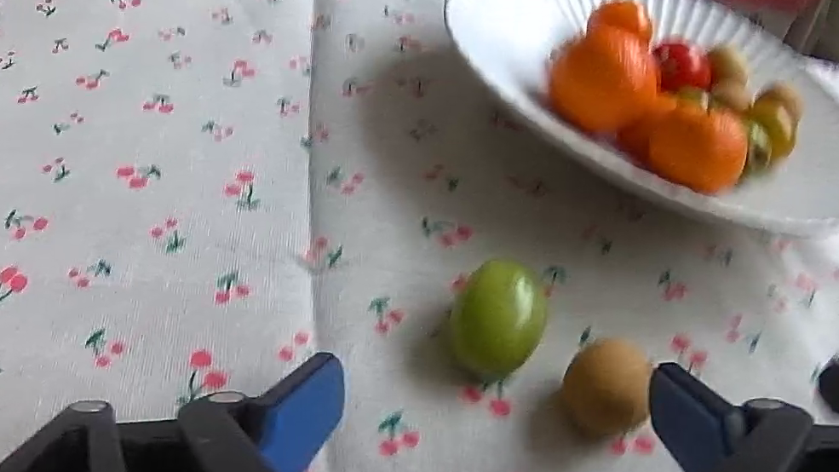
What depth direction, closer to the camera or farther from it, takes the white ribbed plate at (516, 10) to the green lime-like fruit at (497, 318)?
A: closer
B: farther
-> A
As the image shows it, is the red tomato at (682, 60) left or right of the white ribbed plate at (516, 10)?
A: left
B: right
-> B
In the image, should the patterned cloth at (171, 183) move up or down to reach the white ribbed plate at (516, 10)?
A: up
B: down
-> A
